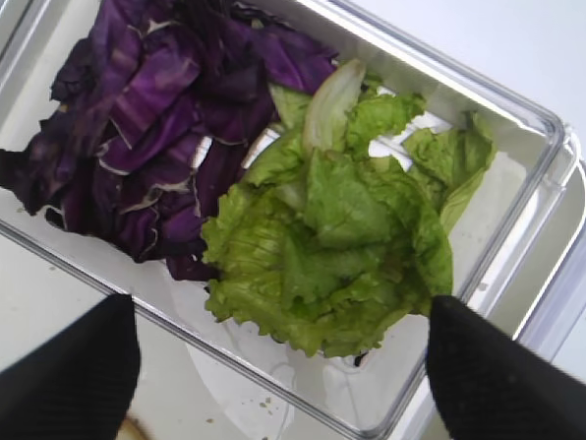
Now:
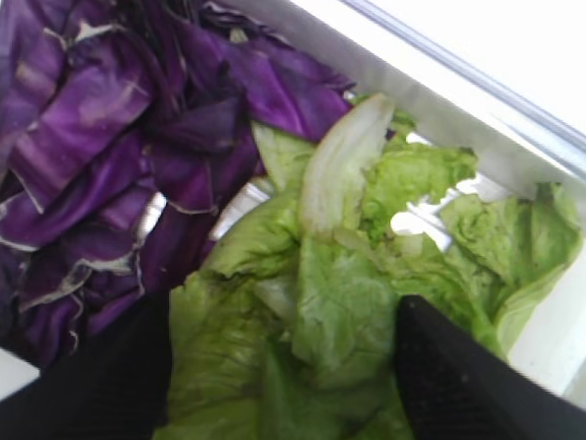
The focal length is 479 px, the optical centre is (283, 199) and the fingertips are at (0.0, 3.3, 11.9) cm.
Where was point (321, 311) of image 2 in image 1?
[323, 196]
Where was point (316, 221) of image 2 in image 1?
[314, 145]
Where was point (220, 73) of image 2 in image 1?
[246, 50]
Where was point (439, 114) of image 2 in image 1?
[398, 72]
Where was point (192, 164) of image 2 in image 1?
[229, 112]
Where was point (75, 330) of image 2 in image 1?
[155, 228]
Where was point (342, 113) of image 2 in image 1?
[330, 73]
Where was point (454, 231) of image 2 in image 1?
[413, 155]
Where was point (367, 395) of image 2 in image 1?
[353, 260]
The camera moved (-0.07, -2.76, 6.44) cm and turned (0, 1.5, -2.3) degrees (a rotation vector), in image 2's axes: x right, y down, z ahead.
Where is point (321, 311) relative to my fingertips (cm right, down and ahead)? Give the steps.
Same point in image 1: (323, 196)
Lens distortion: small
With the camera's turn undone = (323, 196) rotated by (0, -1.5, 2.3) degrees = (310, 197)
Parallax in y = 197 - 311 = -114 px
Pixels from centre = 197 - 199 = -2 px
Depth = (focal length * move down - pixels from centre * move ahead) / parallax = (479 * (-2.76) - (-2) * 6.44) / (-114) = (-1322.04 - (-12.88)) / (-114) = -1309.16 / (-114) = 11.5 cm
Right of the camera = (x - centre x) * depth / focal length = (321 - 283) * 11.5 / 479 = 0.9 cm
Down from the camera = (y - centre y) * depth / focal length = (311 - 199) * 11.5 / 479 = 2.7 cm
From the fingertips = (right, down, depth) - fingertips = (0.9, 2.7, 11.5) - (0.0, 3.3, 11.9) = (0.9, -0.6, -0.4) cm
Between the fingers? yes
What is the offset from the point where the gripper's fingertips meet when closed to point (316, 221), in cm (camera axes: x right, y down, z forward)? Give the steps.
Same point in image 1: (314, 145)
Lens distortion: small
With the camera's turn undone = (314, 145) rotated by (0, -1.5, 2.3) degrees = (304, 146)
Parallax in y = 146 - 221 = -75 px
Pixels from centre = 146 - 199 = -53 px
Depth = (focal length * move down - pixels from centre * move ahead) / parallax = (479 * (-2.76) - (-53) * 6.44) / (-75) = (-1322.04 - (-341.32)) / (-75) = -980.72 / (-75) = 13.1 cm
Right of the camera = (x - centre x) * depth / focal length = (316 - 283) * 13.1 / 479 = 0.9 cm
Down from the camera = (y - centre y) * depth / focal length = (221 - 199) * 13.1 / 479 = 0.6 cm
From the fingertips = (right, down, depth) - fingertips = (0.9, 0.6, 13.1) - (0.0, 3.3, 11.9) = (0.9, -2.7, 1.2) cm
Between the fingers? no
